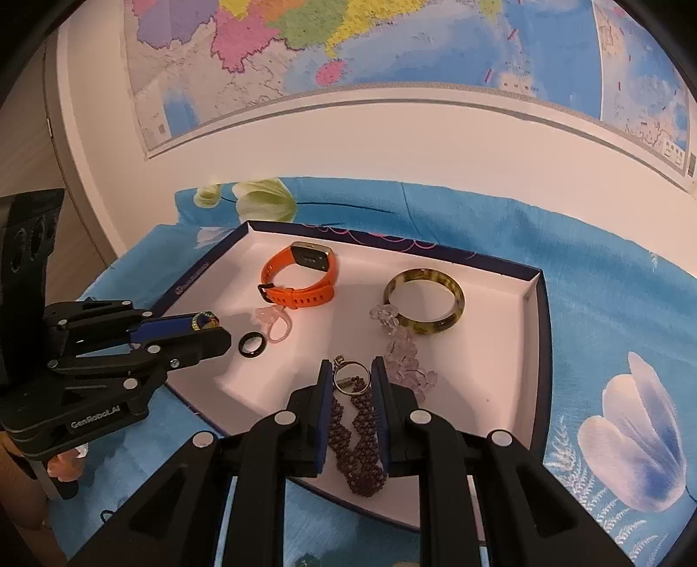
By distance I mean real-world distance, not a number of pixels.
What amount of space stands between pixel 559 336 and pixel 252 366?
9.08 inches

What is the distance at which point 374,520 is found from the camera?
0.333 feet

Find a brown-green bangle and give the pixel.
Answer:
(424,300)

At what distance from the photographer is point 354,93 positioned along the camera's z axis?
8.49 inches

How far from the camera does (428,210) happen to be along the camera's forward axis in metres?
0.25

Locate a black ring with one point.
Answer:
(252, 344)

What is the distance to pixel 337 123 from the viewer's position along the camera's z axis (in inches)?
9.81

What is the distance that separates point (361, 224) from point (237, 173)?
23.0 cm

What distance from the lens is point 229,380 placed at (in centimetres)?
17.1

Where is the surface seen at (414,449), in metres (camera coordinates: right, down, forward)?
(0.019, 0.043, 0.069)

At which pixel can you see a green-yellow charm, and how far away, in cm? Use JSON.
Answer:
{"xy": [204, 320], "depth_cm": 14.7}

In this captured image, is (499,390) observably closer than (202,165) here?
Yes

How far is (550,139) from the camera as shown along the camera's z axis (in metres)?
0.16

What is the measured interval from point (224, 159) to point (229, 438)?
419 millimetres

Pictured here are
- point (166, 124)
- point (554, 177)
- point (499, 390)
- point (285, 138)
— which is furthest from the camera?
point (166, 124)

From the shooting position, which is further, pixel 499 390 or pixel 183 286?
pixel 183 286

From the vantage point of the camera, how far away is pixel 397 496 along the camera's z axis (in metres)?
0.11

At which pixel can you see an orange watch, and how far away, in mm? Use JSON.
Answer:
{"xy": [301, 279], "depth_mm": 235}

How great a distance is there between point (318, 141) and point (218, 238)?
0.18 metres

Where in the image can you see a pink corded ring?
[274,325]

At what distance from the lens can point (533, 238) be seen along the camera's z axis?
214 mm

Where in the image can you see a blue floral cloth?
(610,305)

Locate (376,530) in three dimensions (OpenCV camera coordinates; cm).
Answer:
(1.3, 11.5, 9.7)
